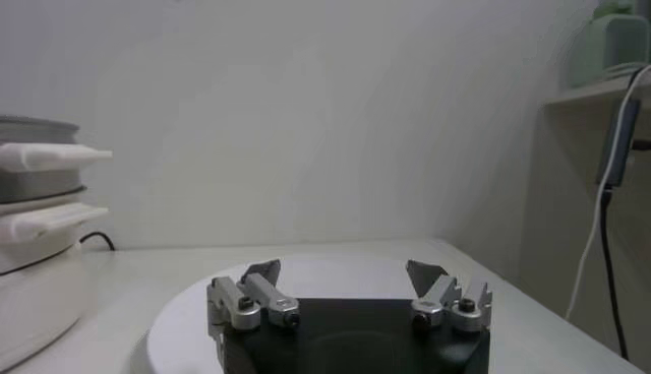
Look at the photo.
Operator: Guess how far the point at (363,352) is from the lens. Use cm.
Robot: 11.9 centimeters
Operator: Which is closer to the camera if you compare the point at (70,277) and the point at (185,199)?
Robot: the point at (70,277)
Operator: The point at (502,187) — depth, in cm?
Robot: 72.1 centimeters
